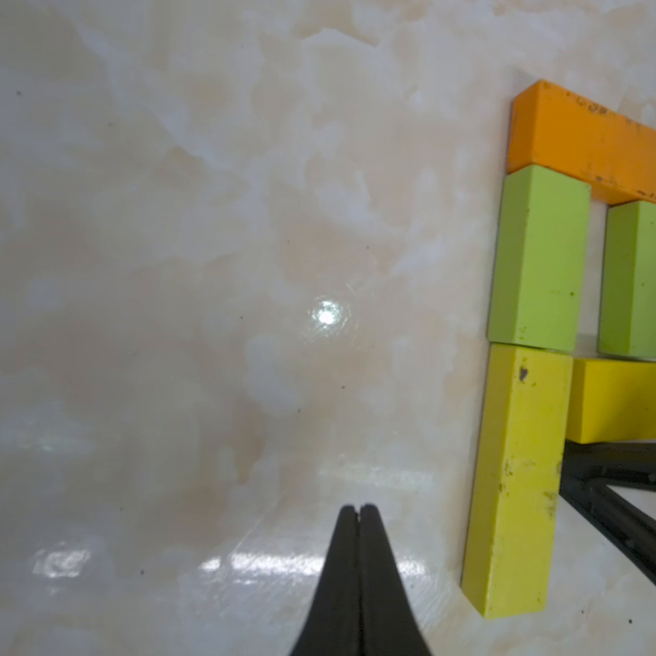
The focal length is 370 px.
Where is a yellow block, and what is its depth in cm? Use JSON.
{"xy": [527, 376], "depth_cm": 13.0}
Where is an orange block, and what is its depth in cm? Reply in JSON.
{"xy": [575, 138], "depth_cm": 13.6}
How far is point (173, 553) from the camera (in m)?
0.105
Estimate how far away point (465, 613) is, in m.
0.141
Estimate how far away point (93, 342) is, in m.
0.097
